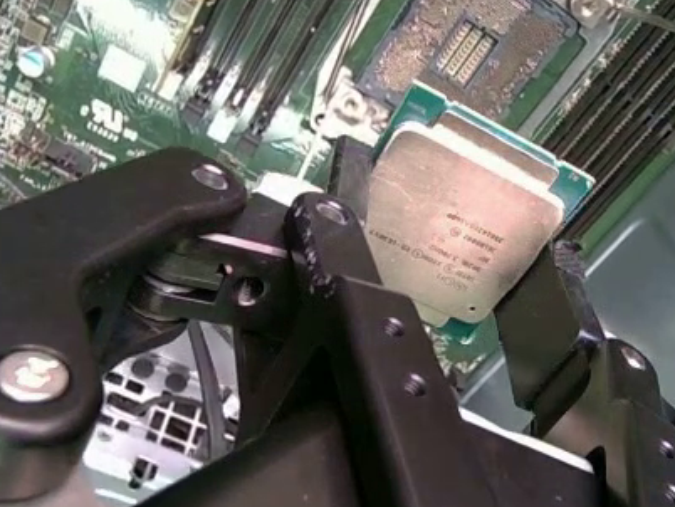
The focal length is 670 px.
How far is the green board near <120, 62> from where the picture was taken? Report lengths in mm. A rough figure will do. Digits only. 233
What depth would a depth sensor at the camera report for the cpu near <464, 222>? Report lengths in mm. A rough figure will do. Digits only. 143
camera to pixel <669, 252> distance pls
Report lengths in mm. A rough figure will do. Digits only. 221
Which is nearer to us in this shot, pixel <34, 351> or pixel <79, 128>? pixel <34, 351>
